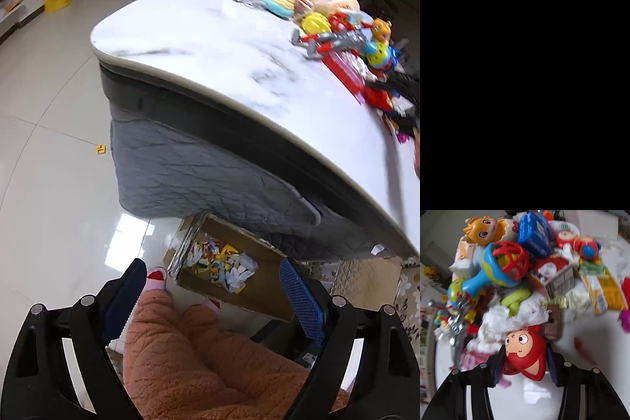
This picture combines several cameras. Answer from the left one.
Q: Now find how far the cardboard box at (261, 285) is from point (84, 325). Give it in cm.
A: 79
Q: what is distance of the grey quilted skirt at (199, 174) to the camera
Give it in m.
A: 0.30
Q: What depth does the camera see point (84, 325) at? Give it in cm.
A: 5
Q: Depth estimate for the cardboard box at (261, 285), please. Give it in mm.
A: 749
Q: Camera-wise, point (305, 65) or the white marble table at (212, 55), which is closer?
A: white marble table at (212, 55)
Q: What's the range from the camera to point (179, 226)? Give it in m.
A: 0.83
